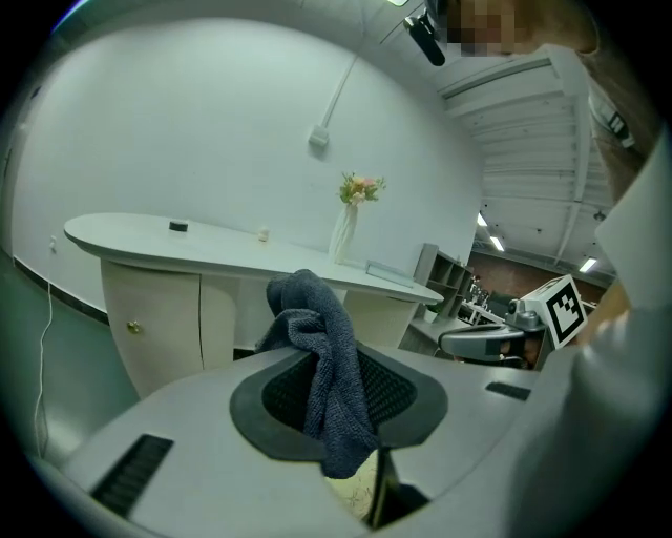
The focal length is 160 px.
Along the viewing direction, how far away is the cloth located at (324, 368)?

approx. 3.5 inches

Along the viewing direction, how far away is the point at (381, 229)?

approx. 38.6 inches

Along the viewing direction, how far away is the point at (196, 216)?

approx. 22.3 inches

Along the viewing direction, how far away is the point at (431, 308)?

approx. 48.6 inches

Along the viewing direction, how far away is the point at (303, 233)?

approx. 31.3 inches

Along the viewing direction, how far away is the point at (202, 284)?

approx. 10.3 inches

